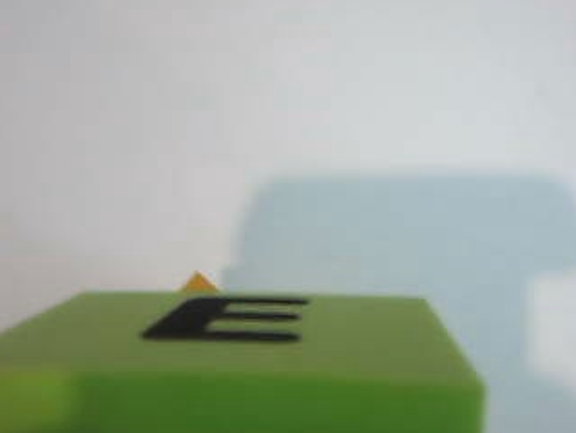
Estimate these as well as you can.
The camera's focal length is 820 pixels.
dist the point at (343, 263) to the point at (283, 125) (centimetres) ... 4
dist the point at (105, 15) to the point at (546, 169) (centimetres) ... 13
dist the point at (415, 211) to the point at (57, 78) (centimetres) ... 11
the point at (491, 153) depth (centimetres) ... 21
